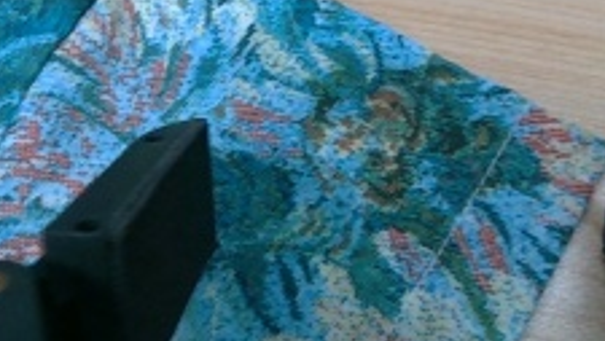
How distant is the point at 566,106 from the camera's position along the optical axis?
113mm

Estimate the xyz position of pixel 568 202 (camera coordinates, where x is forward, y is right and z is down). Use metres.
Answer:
(0.104, 0.049, 0.006)

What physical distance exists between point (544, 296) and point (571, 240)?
1.2 cm

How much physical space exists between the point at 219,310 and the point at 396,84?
5.6cm

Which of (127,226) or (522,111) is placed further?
(522,111)

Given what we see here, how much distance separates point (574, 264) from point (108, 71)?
0.101 metres

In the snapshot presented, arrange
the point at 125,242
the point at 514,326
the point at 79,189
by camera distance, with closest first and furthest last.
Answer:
the point at 125,242 → the point at 514,326 → the point at 79,189

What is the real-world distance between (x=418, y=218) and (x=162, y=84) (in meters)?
0.061

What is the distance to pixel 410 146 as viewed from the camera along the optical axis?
4.50 inches

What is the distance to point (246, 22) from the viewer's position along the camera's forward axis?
0.426 ft

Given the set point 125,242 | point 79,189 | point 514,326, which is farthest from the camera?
point 79,189

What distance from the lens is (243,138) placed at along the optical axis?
121mm

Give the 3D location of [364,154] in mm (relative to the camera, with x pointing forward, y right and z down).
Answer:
(115, 13, -3)

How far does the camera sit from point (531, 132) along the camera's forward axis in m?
0.110

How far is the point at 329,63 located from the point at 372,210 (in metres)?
0.034

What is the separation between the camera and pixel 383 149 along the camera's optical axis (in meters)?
0.115

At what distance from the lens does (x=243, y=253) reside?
0.111 metres

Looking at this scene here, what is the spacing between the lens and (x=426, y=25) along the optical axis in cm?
12.8

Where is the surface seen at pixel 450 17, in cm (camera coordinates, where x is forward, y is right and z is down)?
(12.8, 3.4, -3.5)

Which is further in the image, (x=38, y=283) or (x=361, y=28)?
(x=361, y=28)

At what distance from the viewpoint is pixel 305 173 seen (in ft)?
0.380

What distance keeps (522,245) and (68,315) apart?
0.072 m

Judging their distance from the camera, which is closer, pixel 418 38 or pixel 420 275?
pixel 420 275
